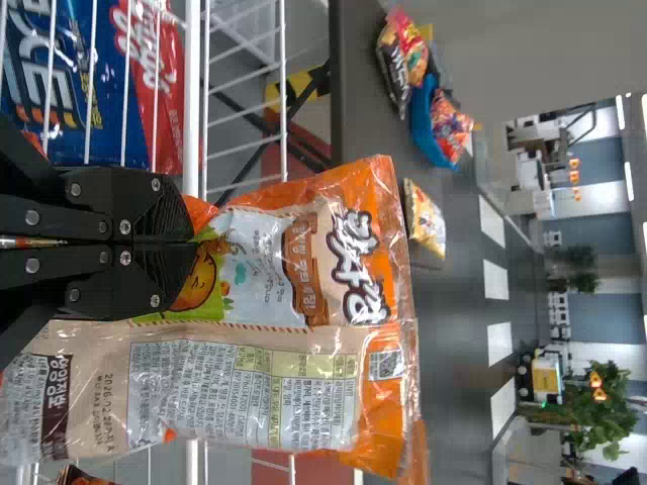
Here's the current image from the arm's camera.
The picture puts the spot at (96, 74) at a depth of 11.6 in.
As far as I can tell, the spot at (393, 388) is 7.4 in from the camera.
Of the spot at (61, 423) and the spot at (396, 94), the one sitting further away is the spot at (396, 94).
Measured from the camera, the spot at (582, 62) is 57.7 in away.
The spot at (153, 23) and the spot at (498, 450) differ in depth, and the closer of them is the spot at (153, 23).
